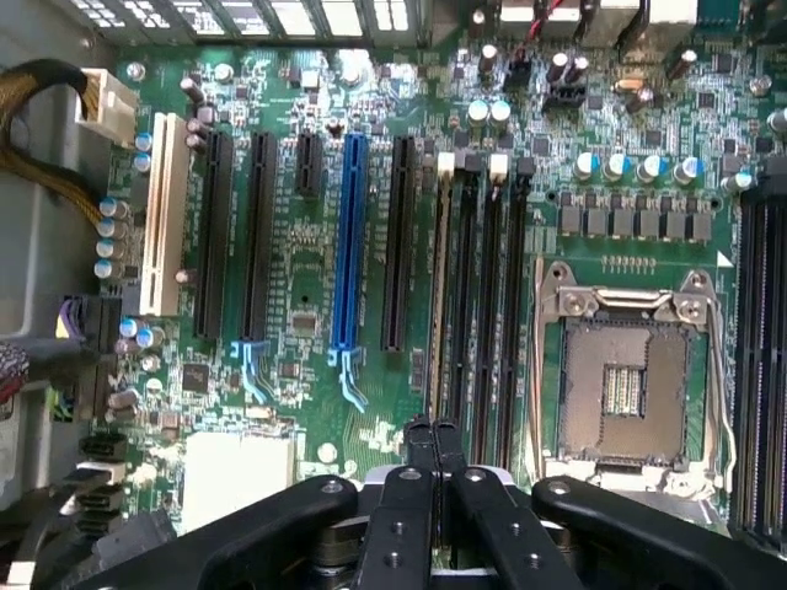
depth of the ram at <439, 289>	204 mm
depth of the motherboard at <296, 269>	213 mm
width of the empty processor socket at <627, 376>	48 mm
